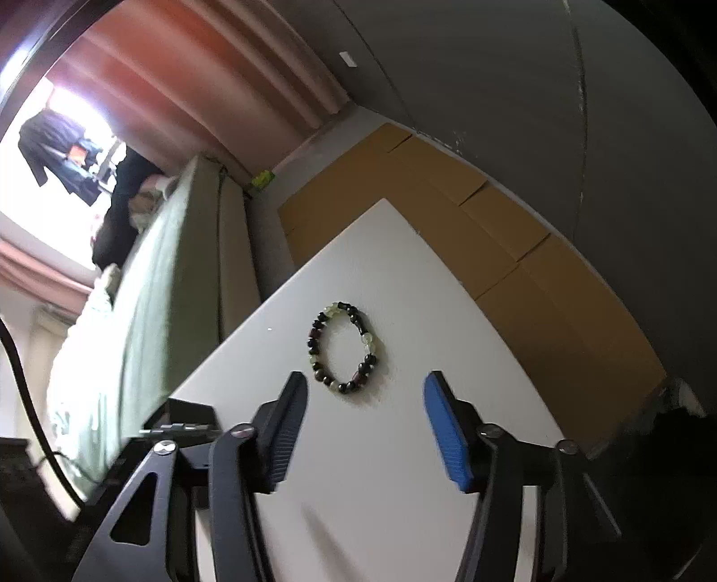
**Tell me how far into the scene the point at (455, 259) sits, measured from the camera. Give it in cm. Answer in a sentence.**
In camera coordinates, the point at (455, 259) has a depth of 66.0 cm.

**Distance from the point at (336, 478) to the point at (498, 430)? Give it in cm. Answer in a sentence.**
distance from the point at (498, 430) to the point at (336, 478) is roughly 14.0 cm

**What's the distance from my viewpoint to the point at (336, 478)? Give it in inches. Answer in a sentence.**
The point at (336, 478) appears at a camera distance of 6.7 in.

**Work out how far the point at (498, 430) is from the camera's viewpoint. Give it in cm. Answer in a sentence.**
From the viewpoint of this photo, the point at (498, 430) is 7.3 cm away.

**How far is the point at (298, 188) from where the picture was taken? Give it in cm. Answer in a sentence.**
The point at (298, 188) appears at a camera distance of 119.7 cm.

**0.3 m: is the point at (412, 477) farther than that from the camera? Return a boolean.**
false

